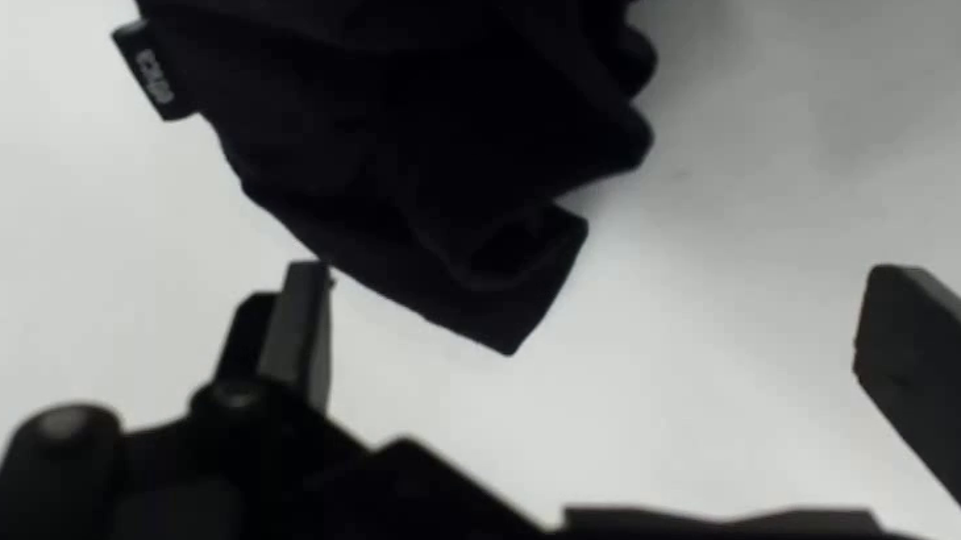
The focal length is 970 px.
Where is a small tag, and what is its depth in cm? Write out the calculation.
Location: (148, 65)
Opposite edges: (128, 25), (178, 119)
Size in the image = sqrt((178 - 128)^2 + (119 - 25)^2) = 106 px
Physical size ≈ 2.3 cm
Depth = focal length * physical size / size in the image = 970 * 2.3 / 106 = 21.0 cm
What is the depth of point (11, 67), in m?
0.23
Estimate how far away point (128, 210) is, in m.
0.24
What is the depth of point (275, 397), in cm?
11.6
